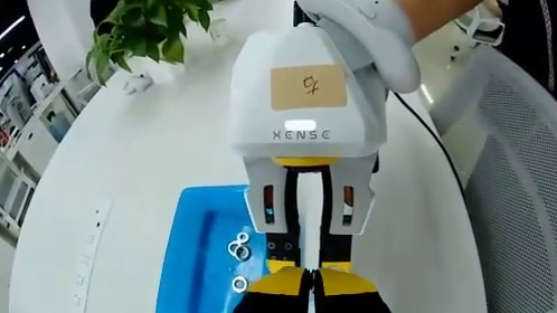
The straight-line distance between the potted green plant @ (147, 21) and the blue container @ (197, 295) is 21.2 inches.
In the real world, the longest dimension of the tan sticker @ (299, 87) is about 1.0 inches.
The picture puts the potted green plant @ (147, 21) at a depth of 14.2 inches.
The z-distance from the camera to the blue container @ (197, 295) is 8.6 inches.
